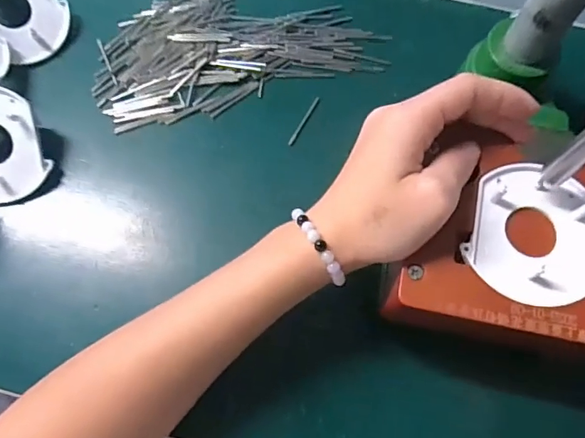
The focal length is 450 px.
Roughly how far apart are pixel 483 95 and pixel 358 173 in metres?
0.066

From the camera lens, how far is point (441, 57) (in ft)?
1.118

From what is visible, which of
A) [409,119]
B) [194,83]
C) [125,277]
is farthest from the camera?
[194,83]

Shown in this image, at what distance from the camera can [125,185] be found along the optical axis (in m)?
0.301

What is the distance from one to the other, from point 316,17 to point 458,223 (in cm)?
20.8

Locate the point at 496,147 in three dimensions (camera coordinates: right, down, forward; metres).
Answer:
(0.103, -0.035, 0.232)

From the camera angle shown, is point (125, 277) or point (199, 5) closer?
point (125, 277)

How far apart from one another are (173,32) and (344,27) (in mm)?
124

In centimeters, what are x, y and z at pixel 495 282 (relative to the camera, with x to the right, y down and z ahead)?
(9.4, 3.0, 20.9)

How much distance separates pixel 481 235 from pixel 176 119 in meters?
0.210

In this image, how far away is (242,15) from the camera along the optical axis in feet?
1.138

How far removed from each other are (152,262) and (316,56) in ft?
0.608

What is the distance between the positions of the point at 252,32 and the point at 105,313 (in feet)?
0.726

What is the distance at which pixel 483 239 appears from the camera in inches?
8.57

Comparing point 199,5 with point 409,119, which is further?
point 199,5

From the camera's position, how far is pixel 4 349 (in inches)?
10.28

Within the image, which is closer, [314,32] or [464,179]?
[464,179]

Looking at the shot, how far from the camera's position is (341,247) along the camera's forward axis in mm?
205

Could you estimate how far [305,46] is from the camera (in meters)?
0.336

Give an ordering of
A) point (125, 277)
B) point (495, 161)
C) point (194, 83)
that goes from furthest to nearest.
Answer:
point (194, 83) → point (125, 277) → point (495, 161)

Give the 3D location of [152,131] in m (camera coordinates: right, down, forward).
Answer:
(-0.095, -0.059, 0.315)

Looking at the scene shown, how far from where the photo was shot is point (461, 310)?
0.202 meters

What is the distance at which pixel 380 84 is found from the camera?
329 millimetres
